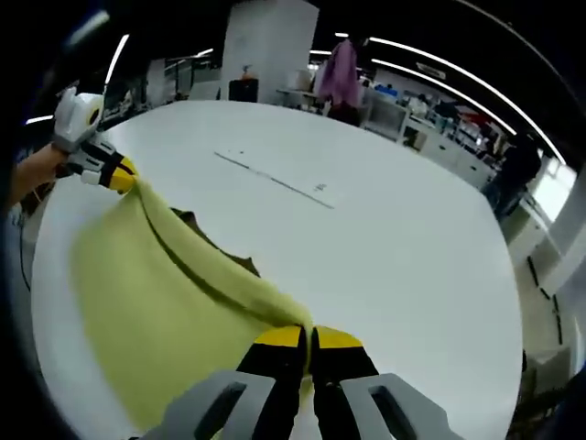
Question: For this image, determine the depth of pixel (193, 377). No need to be exact.
Answer: about 10 cm

Question: Which one's nearer, pixel (198, 189) or pixel (149, 143)?
Answer: pixel (198, 189)

Question: Is it the case that pixel (346, 220) is closer to the camera than pixel (210, 371)?
Answer: no

Question: What's the distance to pixel (295, 144) from the camera position? No need to be exact.
Answer: about 44 cm

Question: Estimate depth: pixel (423, 137). No need to be exact.
Answer: about 153 cm

Question: I'm wondering how far pixel (149, 143) is from pixel (210, 371). No need to be exact.
Answer: about 66 cm

Question: Estimate how far pixel (193, 377) lies from pixel (198, 189) in the physical scene. No need to be exact.
Answer: about 26 cm

